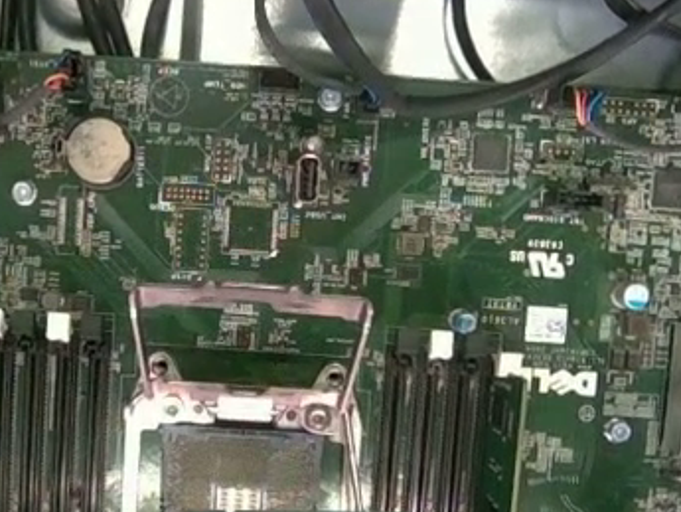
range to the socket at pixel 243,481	9.6 in
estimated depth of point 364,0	10.7 in
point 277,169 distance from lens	10.0 in
